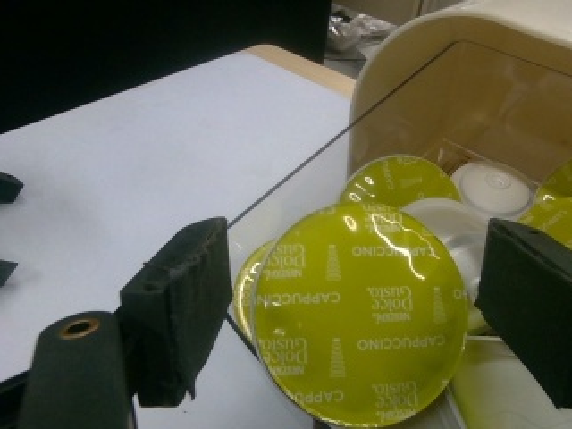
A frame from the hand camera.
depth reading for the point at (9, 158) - 38.4 cm
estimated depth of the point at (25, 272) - 29.3 cm
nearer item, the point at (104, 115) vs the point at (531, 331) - the point at (531, 331)
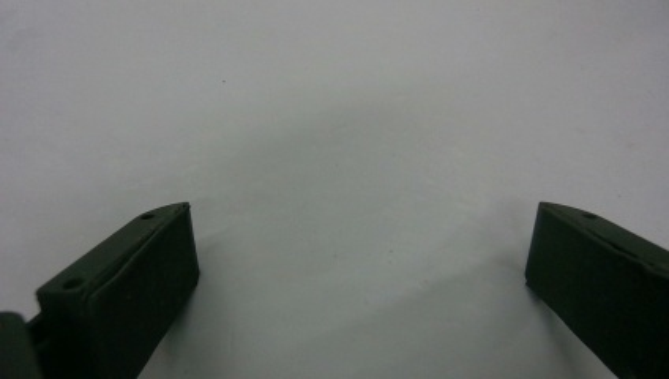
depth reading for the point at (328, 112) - 11.8 cm
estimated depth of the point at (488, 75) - 13.1 cm
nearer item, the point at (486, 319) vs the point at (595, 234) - the point at (595, 234)
